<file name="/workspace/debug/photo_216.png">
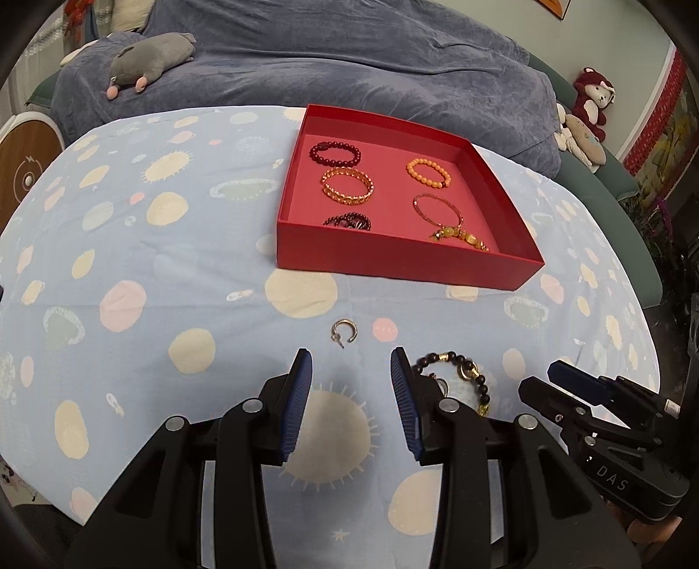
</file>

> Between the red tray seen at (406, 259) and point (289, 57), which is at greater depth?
Point (289, 57)
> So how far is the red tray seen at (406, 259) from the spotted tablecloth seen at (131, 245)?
~245 millimeters
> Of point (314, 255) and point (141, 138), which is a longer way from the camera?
Point (141, 138)
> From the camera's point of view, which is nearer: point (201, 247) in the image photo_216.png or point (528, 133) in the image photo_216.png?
Point (201, 247) in the image photo_216.png
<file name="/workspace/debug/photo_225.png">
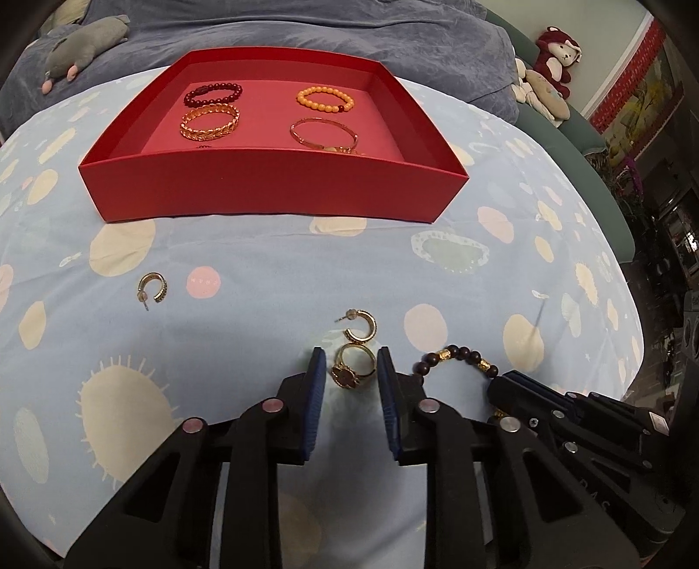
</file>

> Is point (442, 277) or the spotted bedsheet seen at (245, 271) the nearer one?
The spotted bedsheet seen at (245, 271)
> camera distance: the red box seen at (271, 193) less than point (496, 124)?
Yes
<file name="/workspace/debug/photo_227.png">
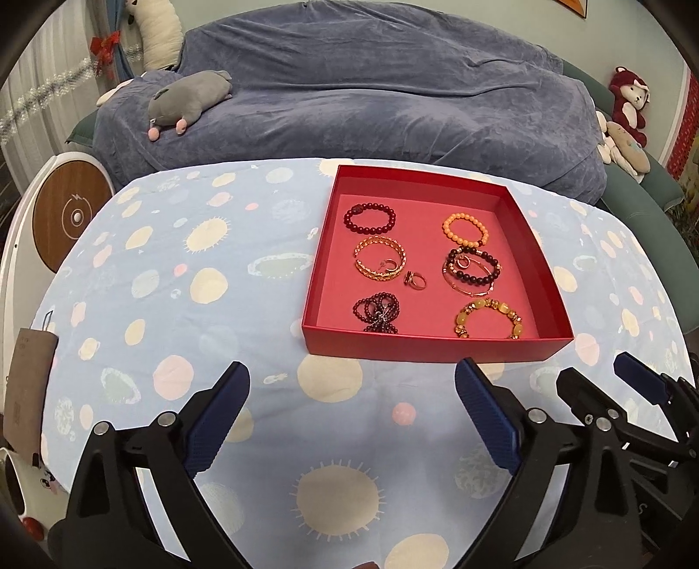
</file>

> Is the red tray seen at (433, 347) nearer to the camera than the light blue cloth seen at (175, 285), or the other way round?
The red tray
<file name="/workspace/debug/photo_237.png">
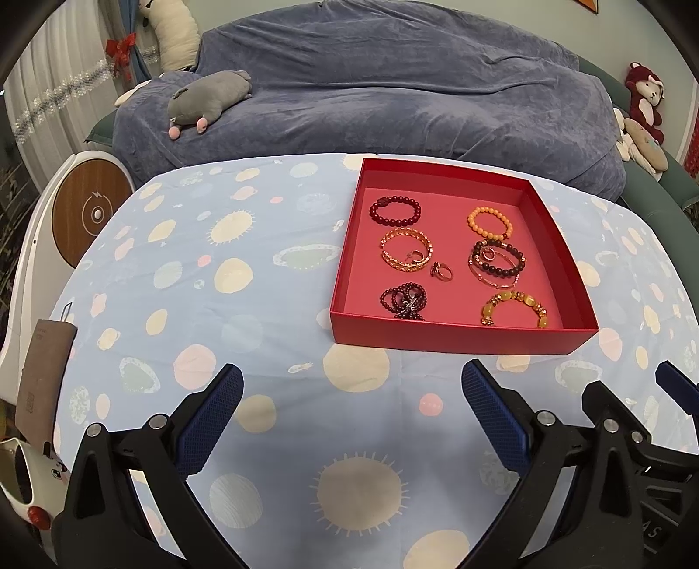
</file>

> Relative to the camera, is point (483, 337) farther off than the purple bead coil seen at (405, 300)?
No
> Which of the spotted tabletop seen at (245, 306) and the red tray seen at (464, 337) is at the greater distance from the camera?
The spotted tabletop
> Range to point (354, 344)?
~221 millimeters
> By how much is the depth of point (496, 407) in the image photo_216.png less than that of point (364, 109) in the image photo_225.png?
85 millimeters
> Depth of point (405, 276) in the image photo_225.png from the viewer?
~165 millimeters
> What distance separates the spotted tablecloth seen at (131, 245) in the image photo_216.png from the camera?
~184 millimeters
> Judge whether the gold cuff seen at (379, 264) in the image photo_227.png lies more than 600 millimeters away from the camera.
No
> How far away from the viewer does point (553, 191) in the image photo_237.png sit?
~379 millimeters
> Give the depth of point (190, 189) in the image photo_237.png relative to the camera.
~410 millimeters
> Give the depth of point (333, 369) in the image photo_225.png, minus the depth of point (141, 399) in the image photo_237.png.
-61 millimeters
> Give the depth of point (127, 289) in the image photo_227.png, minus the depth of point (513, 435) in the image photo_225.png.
201 millimeters
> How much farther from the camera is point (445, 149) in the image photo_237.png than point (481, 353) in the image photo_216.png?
550 millimeters
